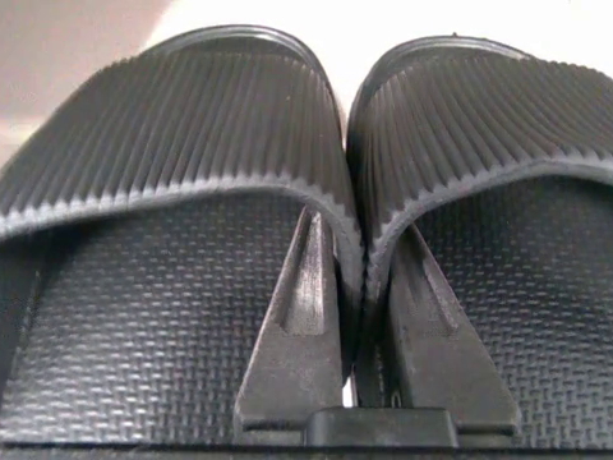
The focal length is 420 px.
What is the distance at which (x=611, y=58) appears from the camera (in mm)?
292

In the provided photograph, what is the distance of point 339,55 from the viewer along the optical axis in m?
0.28

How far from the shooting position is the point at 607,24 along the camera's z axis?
0.28m

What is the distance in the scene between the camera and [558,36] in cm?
28.3

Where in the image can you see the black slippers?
(236, 192)

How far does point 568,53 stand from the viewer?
0.29m
